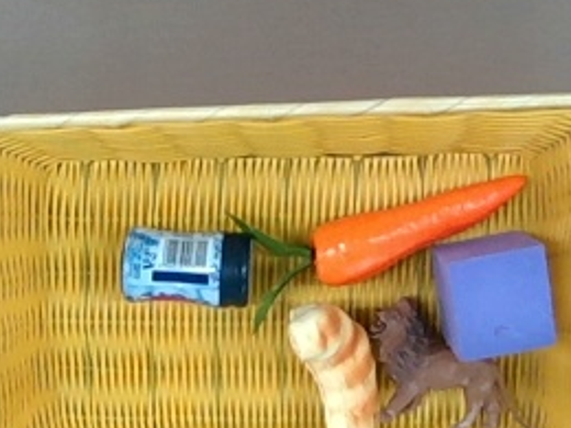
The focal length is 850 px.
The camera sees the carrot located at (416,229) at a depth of 53.2 centimetres.
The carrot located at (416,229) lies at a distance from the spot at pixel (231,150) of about 12.5 centimetres.
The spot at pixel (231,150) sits 53.4 centimetres from the camera.
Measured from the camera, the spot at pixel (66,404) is 58.8 centimetres away.
